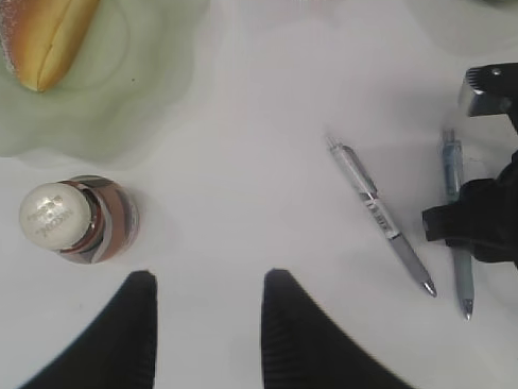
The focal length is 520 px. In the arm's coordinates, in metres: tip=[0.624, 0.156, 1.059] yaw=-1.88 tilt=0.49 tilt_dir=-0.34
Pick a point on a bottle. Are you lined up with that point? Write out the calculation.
Bottle: pixel (84, 217)
Spot straight below the gripper: (197, 254)
Offset right in the picture ≈ -0.056 m
Offset up in the picture ≈ 0.025 m
Picture right, in the arm's axes = (cos(yaw), sin(yaw)) = (cos(-1.88), sin(-1.88)) = (-0.304, -0.953)
Picture up, in the arm's axes = (-sin(yaw), cos(yaw)) = (0.953, -0.304)
Move = offset right × picture right + offset up × picture up = -0.056 × (-0.304, -0.953) + 0.025 × (0.953, -0.304) = (0.041, 0.046) m
Goal = tip + move = (0.624, 0.156) + (0.041, 0.046) = (0.665, 0.202) m
Distance to move = √(0.041² + 0.046²) = 0.062 m
Lined up (within 0.02 m)? 0.062 ≥ 0.02, so no
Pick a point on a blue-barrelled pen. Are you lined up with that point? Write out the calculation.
Blue-barrelled pen: pixel (451, 151)
Spot straight below the gripper: (197, 254)
Offset right in the picture ≈ 0.201 m
Offset up in the picture ≈ 0.083 m
Picture right, in the arm's axes = (cos(yaw), sin(yaw)) = (cos(-1.88), sin(-1.88)) = (-0.304, -0.953)
Picture up, in the arm's axes = (-sin(yaw), cos(yaw)) = (0.953, -0.304)
Move = offset right × picture right + offset up × picture up = 0.201 × (-0.304, -0.953) + 0.083 × (0.953, -0.304) = (0.018, -0.217) m
Goal = tip + move = (0.624, 0.156) + (0.018, -0.217) = (0.642, -0.061) m
Distance to move = √(0.018² + (-0.217)²) = 0.218 m
Lined up (within 0.02 m)? 0.218 ≥ 0.02, so no
